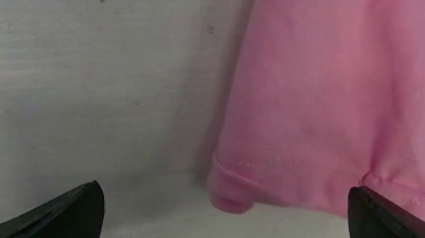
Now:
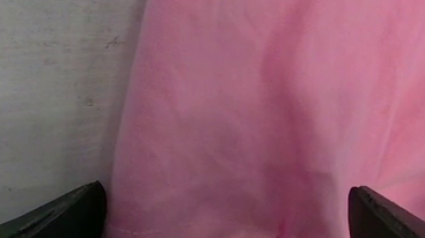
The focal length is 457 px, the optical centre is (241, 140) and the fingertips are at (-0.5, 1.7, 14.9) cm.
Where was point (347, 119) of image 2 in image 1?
out of view
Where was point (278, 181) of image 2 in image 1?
[374, 119]
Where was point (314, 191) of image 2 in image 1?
[408, 130]
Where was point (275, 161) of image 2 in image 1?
[372, 99]
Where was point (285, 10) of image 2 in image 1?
out of view
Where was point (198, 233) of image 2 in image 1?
[298, 160]
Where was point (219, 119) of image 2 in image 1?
[323, 54]
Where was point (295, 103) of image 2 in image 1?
[397, 44]
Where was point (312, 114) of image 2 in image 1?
[411, 57]
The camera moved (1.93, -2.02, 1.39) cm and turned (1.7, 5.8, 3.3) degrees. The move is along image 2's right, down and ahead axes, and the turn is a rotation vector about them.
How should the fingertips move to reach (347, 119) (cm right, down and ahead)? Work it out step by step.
Same point in image 1: out of view, so can't triangulate
Depth: about 17.7 cm
Right of the camera = (x - centre x) * depth / focal length = (347 - 241) * 17.7 / 457 = 4.1 cm
Down from the camera = (y - centre y) * depth / focal length = (119 - 140) * 17.7 / 457 = -0.8 cm
Offset = (right, down, depth) - fingertips = (4.1, -0.8, 17.7) - (-0.5, 1.7, 14.9) = (4.6, -2.5, 2.8) cm
Between the fingers? no
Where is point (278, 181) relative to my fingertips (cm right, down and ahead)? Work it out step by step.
Same point in image 1: (374, 119)
Lens distortion: small
With the camera's turn undone = (374, 119) rotated by (-1.7, -5.8, -3.3) degrees = (324, 127)
Disparity in y = 127 - 181 = -54 px
Pixels from centre = 127 - 140 = -13 px
Depth = (focal length * move down - pixels from centre * move ahead) / disparity = (457 * (-2.02) - (-13) * 1.39) / (-54) = (-923.14 - (-18.07)) / (-54) = -905.07 / (-54) = 16.8 cm
Right of the camera = (x - centre x) * depth / focal length = (278 - 241) * 16.8 / 457 = 1.4 cm
Down from the camera = (y - centre y) * depth / focal length = (181 - 140) * 16.8 / 457 = 1.5 cm
Offset = (right, down, depth) - fingertips = (1.4, 1.5, 16.8) - (-0.5, 1.7, 14.9) = (1.9, -0.2, 1.9) cm
Between the fingers? maybe
